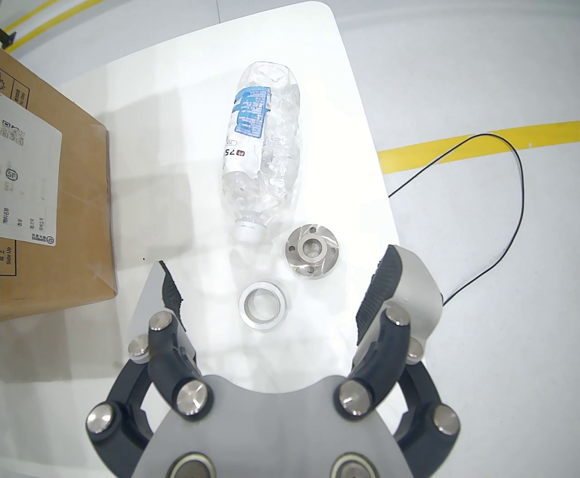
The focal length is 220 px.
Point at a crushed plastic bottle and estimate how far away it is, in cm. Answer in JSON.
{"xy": [263, 150], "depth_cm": 21.5}
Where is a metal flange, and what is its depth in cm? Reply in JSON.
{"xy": [312, 250], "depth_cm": 24.0}
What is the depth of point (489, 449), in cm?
69.7
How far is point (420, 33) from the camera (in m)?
0.965
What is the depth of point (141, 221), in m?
0.270
